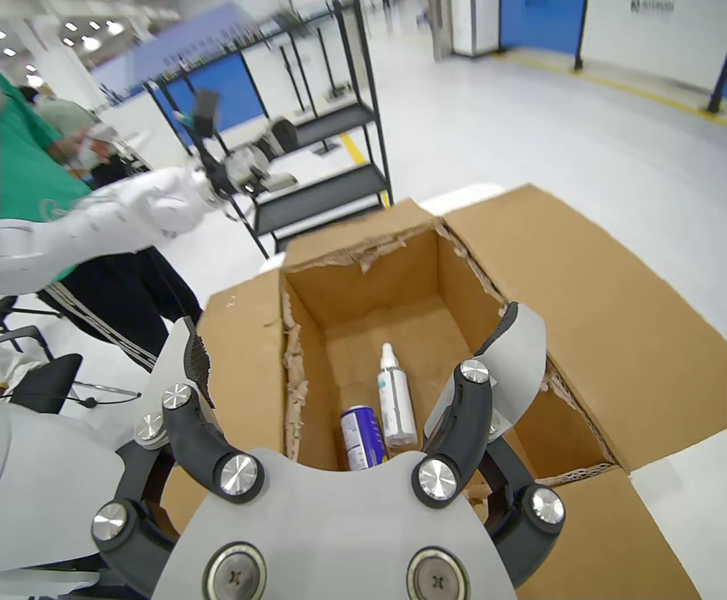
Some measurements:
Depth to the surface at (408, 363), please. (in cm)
The camera sees the surface at (408, 363) at a depth of 40.5 centimeters.

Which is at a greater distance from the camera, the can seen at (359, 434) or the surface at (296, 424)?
Of the can seen at (359, 434) and the surface at (296, 424), the more remote from the camera is the can seen at (359, 434).

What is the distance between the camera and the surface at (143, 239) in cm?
The range from the camera to the surface at (143, 239) is 46.0 centimeters.

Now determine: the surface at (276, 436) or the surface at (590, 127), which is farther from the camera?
For the surface at (276, 436) versus the surface at (590, 127), the deeper object is the surface at (590, 127).

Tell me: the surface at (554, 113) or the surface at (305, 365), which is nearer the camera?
Of the surface at (554, 113) and the surface at (305, 365), the lower depth value goes to the surface at (305, 365).

